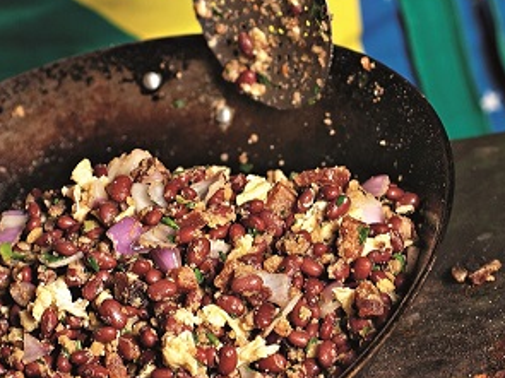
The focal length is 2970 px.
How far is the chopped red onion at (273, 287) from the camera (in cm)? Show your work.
Endpoints: (281, 273), (281, 307)
True span ≈ 1.9 cm
Span in the image = 307 - 273 = 34 px
Distance from the camera = focal length × true span / span in the image = 2970 × 1.9 / 34 = 166.0 cm
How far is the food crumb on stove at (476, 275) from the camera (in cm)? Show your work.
Endpoints: (450, 277), (501, 268)
True span ≈ 3.0 cm
Span in the image = √((501 - 450)² + (277 - 268)²) = 52 px
Distance from the camera = focal length × true span / span in the image = 2970 × 3.0 / 52 = 171.3 cm
